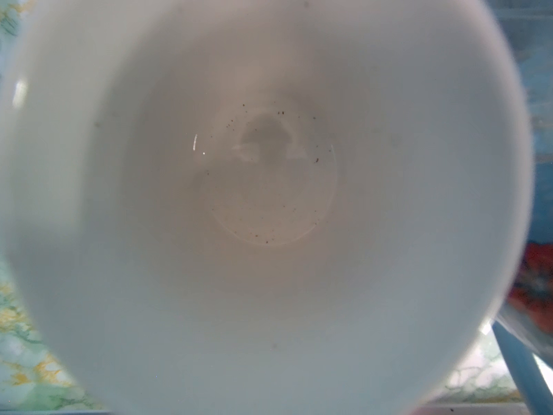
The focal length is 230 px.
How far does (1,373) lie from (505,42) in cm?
37.4

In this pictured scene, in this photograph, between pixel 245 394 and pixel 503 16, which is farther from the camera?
pixel 503 16

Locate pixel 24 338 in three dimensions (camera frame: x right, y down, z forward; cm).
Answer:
(-16.6, 7.9, 15.7)

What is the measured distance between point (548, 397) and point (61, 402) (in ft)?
0.911

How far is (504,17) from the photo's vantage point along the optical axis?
0.131 meters

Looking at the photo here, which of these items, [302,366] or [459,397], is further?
[459,397]

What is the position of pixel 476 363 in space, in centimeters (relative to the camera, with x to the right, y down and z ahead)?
(13.7, 10.1, 16.9)

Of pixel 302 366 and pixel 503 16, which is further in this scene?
pixel 503 16

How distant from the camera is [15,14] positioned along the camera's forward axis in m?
0.126

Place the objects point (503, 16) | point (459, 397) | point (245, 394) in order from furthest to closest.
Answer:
point (459, 397) → point (503, 16) → point (245, 394)

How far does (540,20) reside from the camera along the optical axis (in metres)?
0.132

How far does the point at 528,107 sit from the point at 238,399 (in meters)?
0.209

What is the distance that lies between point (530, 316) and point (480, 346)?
0.381ft

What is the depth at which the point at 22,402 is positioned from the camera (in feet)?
0.537

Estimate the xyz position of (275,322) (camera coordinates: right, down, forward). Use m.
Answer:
(0.000, 0.039, 0.087)

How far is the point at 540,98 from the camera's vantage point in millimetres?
139

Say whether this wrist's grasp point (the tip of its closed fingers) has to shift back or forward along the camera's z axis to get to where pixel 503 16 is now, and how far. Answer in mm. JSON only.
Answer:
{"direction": "forward", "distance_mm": 34}

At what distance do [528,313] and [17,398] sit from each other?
284 millimetres

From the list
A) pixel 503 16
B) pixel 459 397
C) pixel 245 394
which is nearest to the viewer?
pixel 245 394

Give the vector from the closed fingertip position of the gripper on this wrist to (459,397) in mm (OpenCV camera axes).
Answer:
(130, 80, 76)

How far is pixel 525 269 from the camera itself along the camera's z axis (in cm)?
8.0

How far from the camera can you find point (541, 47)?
134 millimetres

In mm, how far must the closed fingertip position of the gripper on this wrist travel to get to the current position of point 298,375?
32

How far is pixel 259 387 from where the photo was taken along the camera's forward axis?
0.210ft

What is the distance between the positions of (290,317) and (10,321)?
195 mm

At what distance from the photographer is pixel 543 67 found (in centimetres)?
13.6
